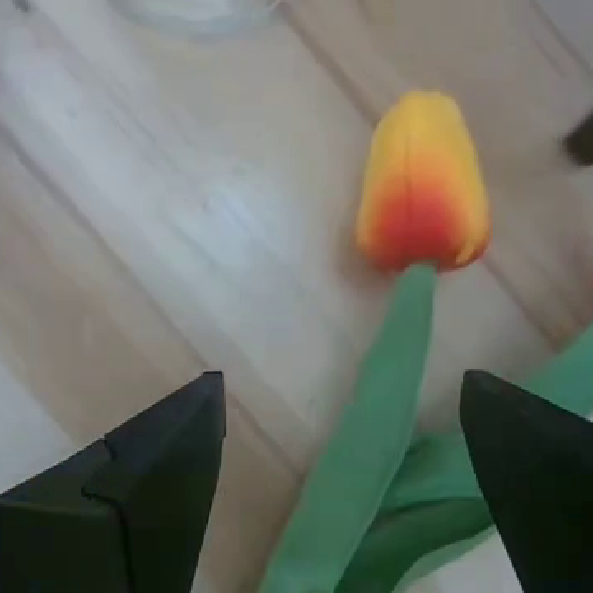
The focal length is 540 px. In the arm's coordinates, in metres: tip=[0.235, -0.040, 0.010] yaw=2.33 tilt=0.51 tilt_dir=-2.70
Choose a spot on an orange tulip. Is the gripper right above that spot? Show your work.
Orange tulip: pixel (425, 205)
Going straight down, the gripper lands at: (316, 384)
Gap right in the picture ~ 0.019 m
Gap up in the picture ~ 0.040 m
Picture right, in the arm's axes = (cos(yaw), sin(yaw)) = (cos(2.33), sin(2.33)) = (-0.688, 0.725)
Picture up, in the arm's axes = (-sin(yaw), cos(yaw)) = (-0.725, -0.688)
Move = gap right * picture right + gap up * picture up = 0.019 * (-0.688, 0.725) + 0.040 * (-0.725, -0.688) = (-0.042, -0.014) m
New position = tip + move = (0.235, -0.040) + (-0.042, -0.014) = (0.193, -0.054) m
Length of the move = sqrt((-0.042)**2 + (-0.014)**2) = 0.044 m
Lined up (within 0.02 m)? 0.044 >= 0.02, so no
